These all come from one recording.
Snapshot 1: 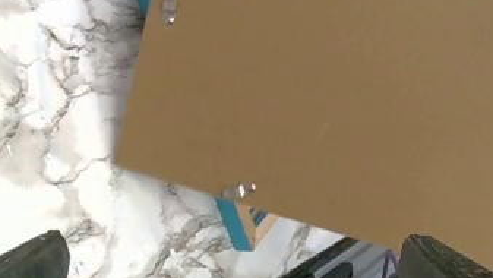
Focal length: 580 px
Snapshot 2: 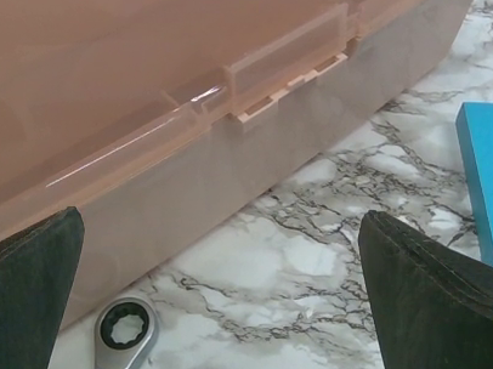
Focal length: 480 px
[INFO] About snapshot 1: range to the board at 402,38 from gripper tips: 26.2 cm.
